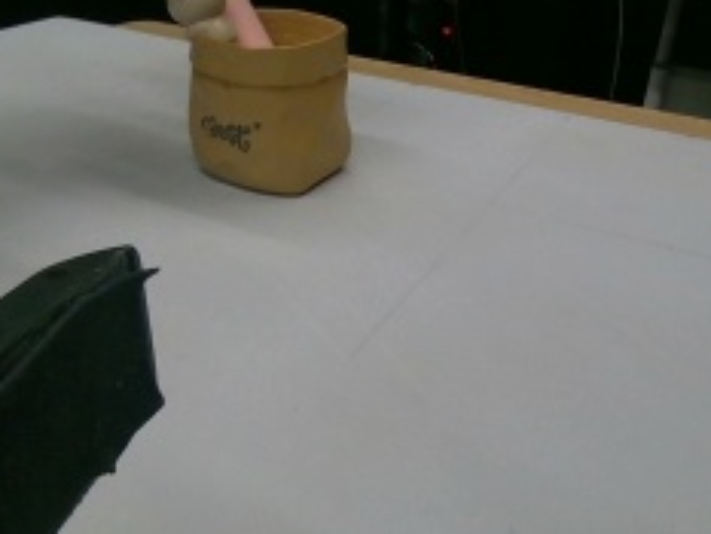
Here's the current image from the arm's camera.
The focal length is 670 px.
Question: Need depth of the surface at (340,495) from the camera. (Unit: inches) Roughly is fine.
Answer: 7 inches

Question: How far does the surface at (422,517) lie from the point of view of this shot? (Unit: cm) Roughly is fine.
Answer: 18 centimeters

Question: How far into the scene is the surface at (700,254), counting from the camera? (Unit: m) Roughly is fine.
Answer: 0.29 meters

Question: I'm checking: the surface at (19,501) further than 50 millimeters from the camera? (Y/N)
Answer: Y

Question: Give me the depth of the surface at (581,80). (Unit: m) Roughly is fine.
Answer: 1.72 meters

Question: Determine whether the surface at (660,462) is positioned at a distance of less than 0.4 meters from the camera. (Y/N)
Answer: Y

